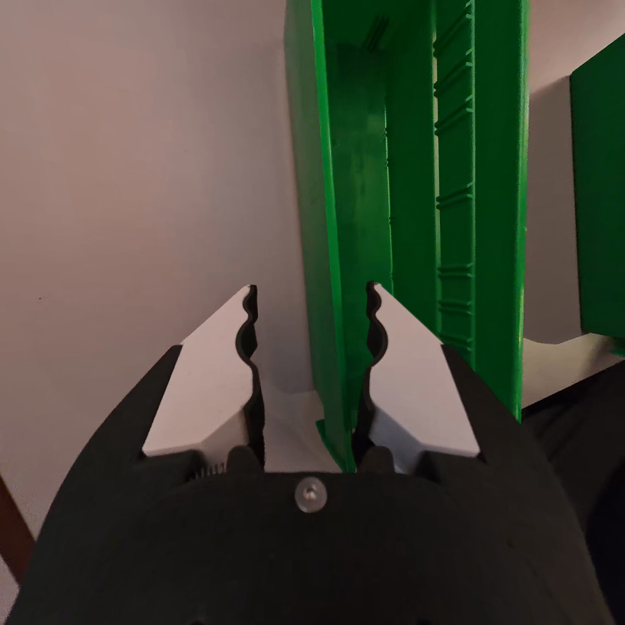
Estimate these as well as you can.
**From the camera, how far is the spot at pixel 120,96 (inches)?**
6.6 in

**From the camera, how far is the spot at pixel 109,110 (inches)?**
6.6 in

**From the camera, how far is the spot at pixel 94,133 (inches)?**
6.5 in

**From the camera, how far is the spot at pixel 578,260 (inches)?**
11.3 in

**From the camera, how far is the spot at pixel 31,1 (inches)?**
6.0 in

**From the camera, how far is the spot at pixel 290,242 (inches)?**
8.1 in

